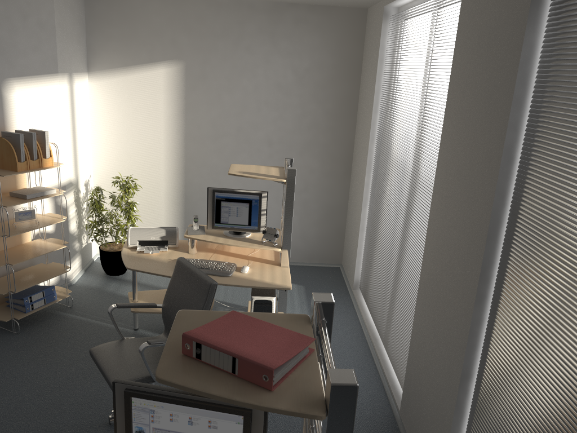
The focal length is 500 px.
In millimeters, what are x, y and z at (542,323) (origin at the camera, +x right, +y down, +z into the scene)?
(995, 418, 1958)

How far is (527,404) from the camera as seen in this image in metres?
2.04

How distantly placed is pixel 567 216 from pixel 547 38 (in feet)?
2.46

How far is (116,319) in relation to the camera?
4.61 meters

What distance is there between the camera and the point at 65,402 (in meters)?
3.48

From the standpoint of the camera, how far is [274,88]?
18.3 feet

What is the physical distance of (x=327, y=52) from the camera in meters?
5.49

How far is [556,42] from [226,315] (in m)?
1.65

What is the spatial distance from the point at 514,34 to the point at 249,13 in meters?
3.74

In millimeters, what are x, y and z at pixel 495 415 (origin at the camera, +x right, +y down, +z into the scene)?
(952, 916, 2297)

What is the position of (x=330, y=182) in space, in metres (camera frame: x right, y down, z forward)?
(0.50, -0.40, 5.91)

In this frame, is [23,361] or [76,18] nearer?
[23,361]

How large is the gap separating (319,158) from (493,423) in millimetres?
3921

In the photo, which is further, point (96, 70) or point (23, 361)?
point (96, 70)

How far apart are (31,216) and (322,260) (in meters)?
3.28

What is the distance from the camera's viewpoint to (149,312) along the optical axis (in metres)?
4.22

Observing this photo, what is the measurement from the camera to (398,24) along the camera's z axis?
465 cm

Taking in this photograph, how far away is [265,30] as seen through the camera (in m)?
5.40

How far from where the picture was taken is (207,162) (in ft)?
19.0

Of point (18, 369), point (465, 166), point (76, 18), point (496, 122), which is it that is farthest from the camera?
point (76, 18)

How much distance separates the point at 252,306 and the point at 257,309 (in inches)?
2.0

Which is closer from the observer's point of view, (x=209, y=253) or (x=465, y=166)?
(x=465, y=166)

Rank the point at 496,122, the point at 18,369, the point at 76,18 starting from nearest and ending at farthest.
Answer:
the point at 496,122 < the point at 18,369 < the point at 76,18
